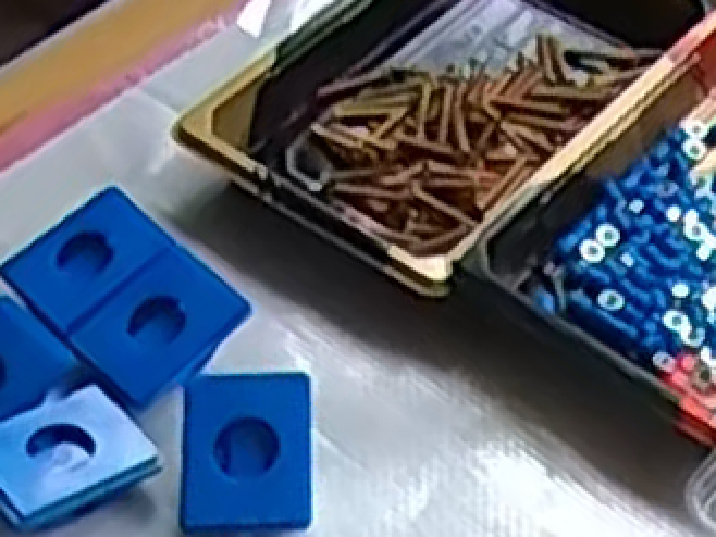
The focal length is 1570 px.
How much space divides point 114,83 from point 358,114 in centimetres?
8.5

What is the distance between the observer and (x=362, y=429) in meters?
0.442

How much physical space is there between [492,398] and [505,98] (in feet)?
0.404

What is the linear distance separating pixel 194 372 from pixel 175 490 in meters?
0.035

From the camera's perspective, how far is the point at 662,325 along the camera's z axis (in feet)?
1.489

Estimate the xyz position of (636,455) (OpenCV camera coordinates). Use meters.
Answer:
(0.076, 0.051, 0.426)

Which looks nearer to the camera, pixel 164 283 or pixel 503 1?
pixel 164 283

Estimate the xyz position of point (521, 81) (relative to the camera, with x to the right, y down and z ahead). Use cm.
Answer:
(5.5, -6.4, 52.9)

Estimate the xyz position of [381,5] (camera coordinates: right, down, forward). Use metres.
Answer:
(0.009, -0.094, 0.557)

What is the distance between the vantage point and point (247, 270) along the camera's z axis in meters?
0.487

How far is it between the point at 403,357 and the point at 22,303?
4.40 inches

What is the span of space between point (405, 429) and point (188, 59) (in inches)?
7.28

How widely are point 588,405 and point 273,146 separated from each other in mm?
149

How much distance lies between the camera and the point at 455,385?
45.0 centimetres

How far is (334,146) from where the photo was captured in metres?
0.521

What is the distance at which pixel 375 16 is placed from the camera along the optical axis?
0.554 m

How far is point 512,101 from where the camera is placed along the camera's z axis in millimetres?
523

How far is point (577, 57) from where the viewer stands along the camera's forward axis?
21.26 inches

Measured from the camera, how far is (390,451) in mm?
438
